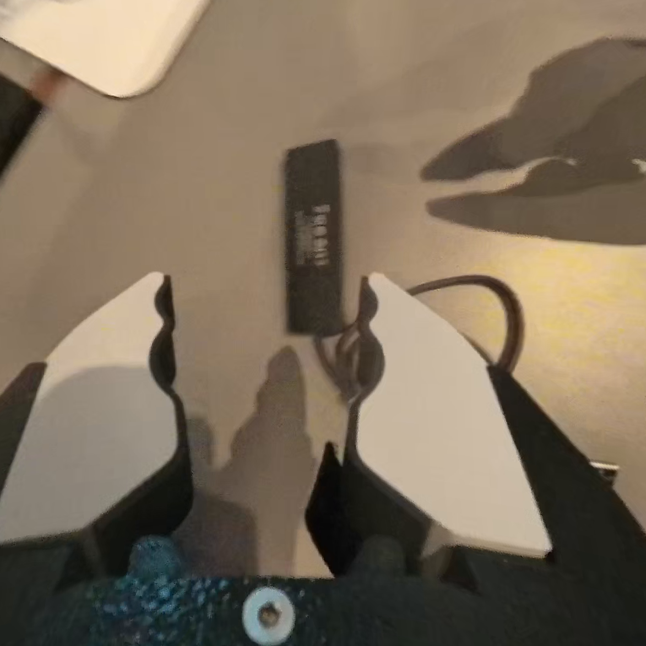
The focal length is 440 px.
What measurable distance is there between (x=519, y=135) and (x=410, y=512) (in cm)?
24.5

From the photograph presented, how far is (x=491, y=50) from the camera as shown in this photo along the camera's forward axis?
0.853ft

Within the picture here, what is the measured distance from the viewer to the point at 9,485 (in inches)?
2.45

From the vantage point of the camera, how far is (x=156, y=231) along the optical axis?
270mm

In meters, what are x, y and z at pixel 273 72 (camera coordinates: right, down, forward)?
(-0.032, -0.158, 0.271)

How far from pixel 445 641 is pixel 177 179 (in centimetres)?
27.6

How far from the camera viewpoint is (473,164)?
25.5cm

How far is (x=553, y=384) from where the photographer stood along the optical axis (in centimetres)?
24.2

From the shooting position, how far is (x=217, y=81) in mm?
275

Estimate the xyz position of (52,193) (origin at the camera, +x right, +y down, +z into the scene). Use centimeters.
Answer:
(-18.7, -9.0, 27.9)

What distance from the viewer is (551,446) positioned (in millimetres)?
81

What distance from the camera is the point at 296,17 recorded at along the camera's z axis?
10.75 inches

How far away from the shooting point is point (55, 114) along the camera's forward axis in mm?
284

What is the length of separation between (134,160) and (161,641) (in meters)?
0.291

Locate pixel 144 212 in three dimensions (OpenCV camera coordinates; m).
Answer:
(-0.117, -0.072, 0.272)
